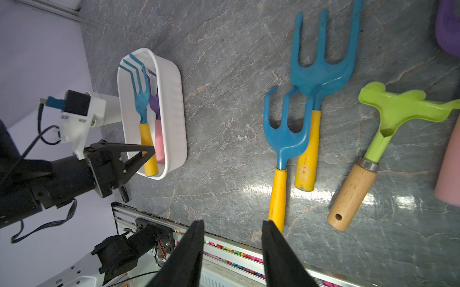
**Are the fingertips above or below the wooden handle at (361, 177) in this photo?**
below

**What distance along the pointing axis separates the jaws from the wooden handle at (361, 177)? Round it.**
3 inches

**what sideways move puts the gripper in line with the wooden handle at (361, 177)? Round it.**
6 inches to the right

